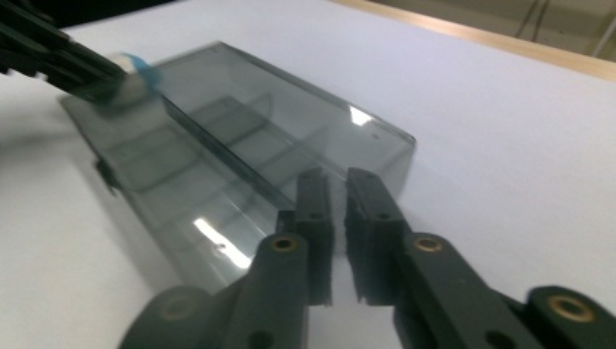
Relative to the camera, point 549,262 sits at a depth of 16.0 cm.
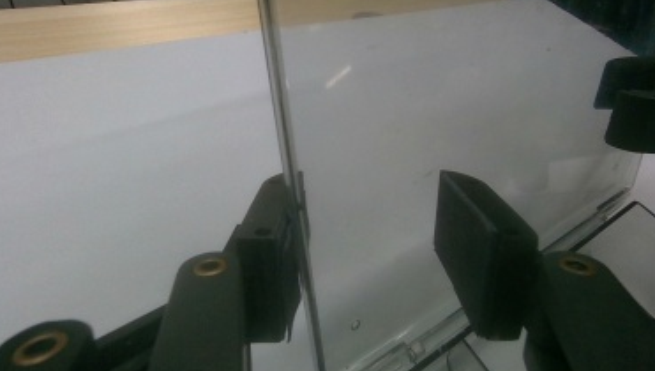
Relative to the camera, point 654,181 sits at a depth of 27.6 cm.
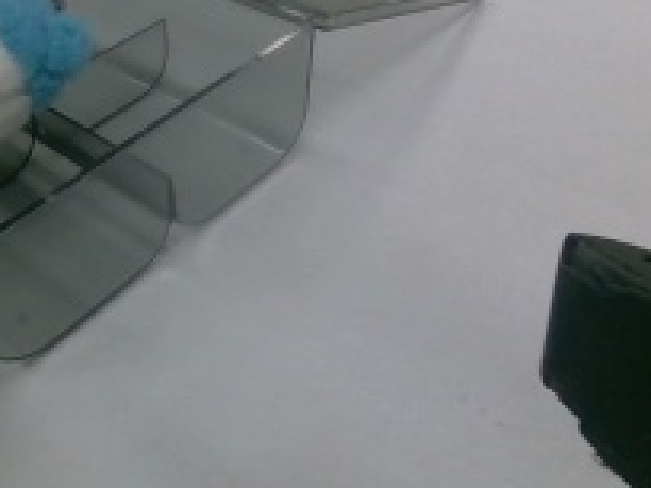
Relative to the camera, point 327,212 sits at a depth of 20.5 cm.
